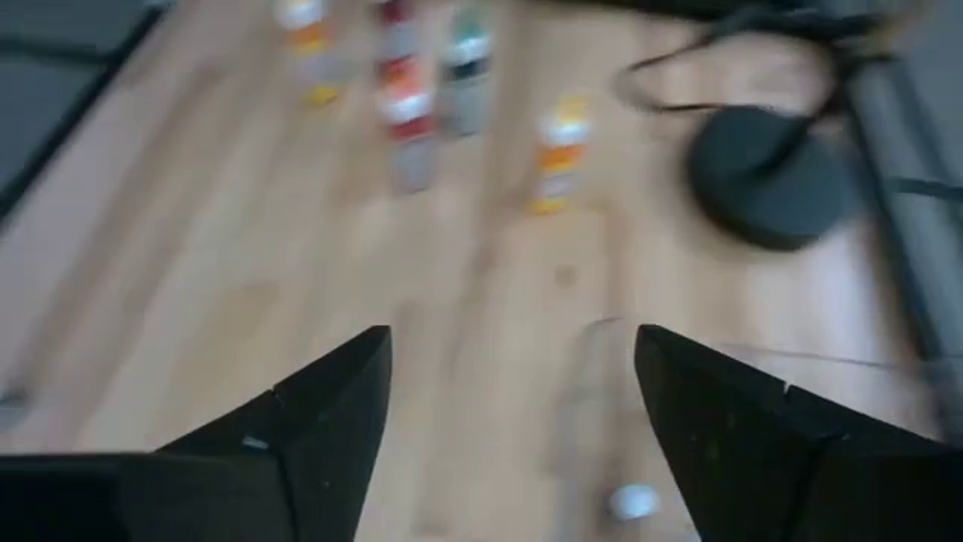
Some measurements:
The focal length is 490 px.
Find the depth of the small bottle at pixel (566, 127). 0.343 m
Any idea how wide the small bottle at pixel (566, 127) is? 0.031 m
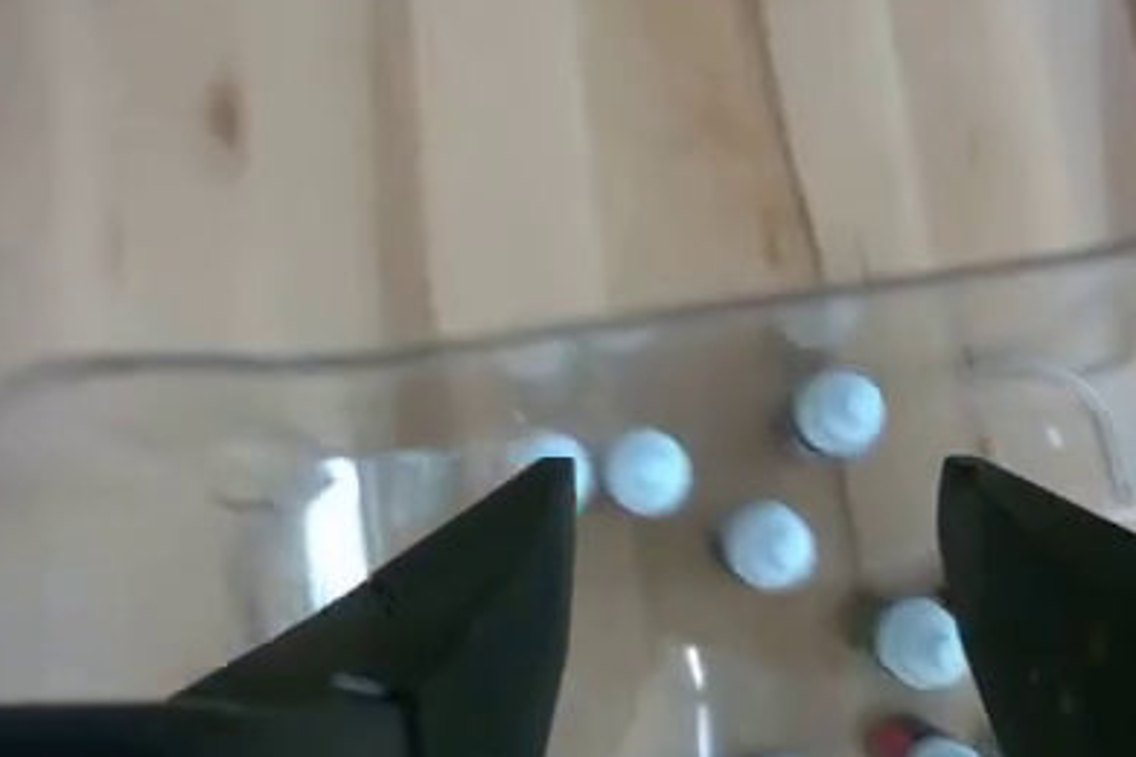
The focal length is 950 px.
Find the depth of the white cap at pixel (645, 464). 0.196 m
Any idea how wide the white cap at pixel (645, 464) is? 0.018 m
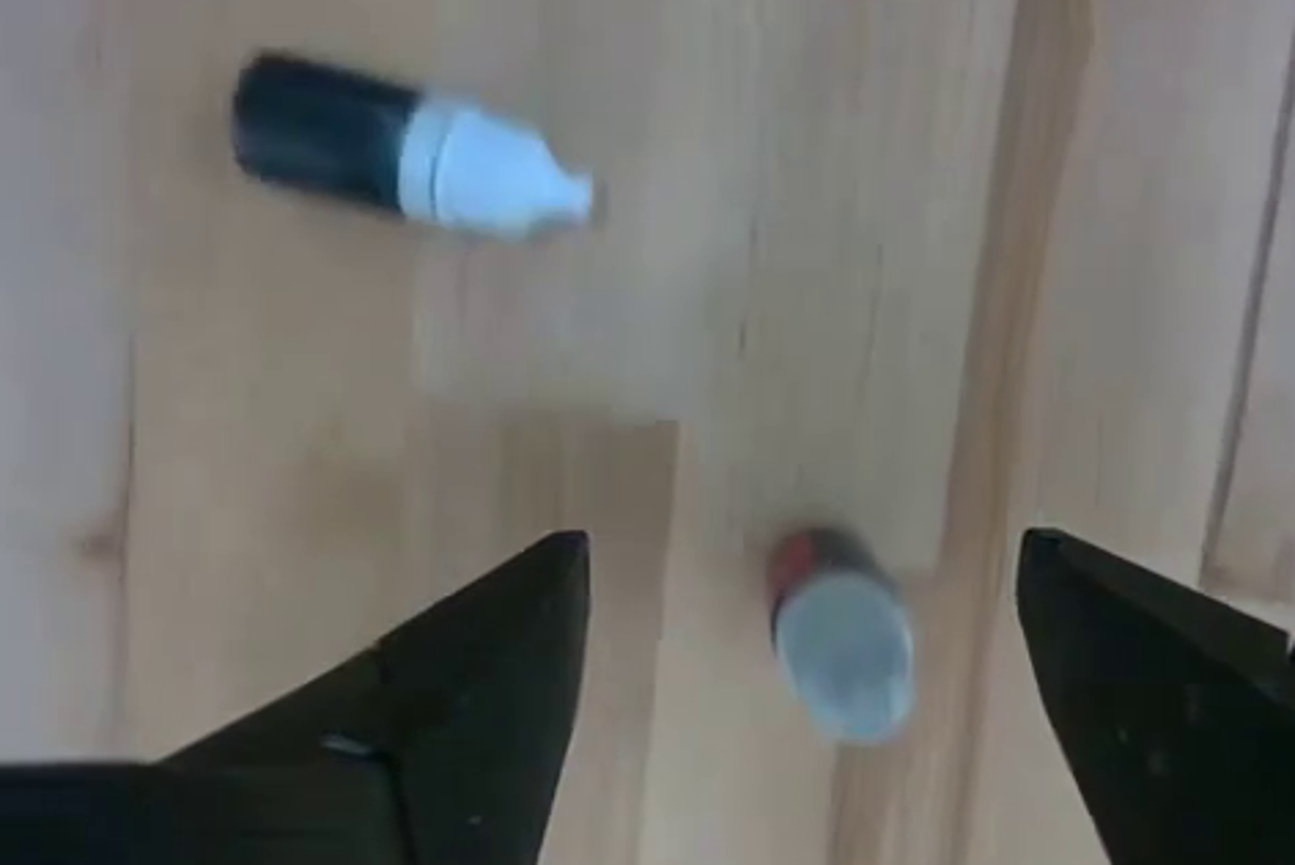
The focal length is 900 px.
Find the depth of the small bottle at pixel (349, 138). 0.120 m
